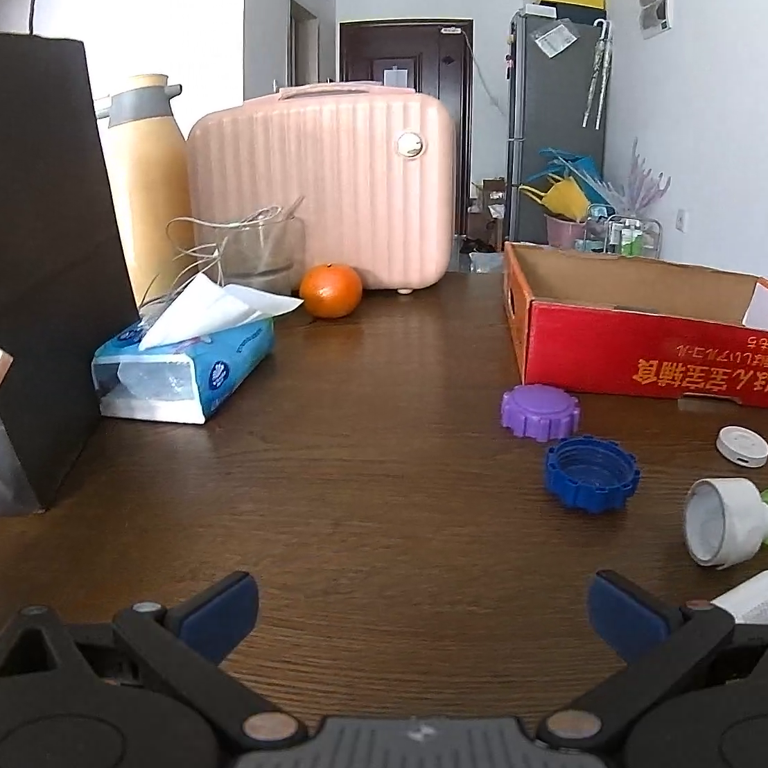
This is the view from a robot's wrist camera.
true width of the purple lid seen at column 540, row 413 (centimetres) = 5.3
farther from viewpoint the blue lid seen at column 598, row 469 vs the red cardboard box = red cardboard box
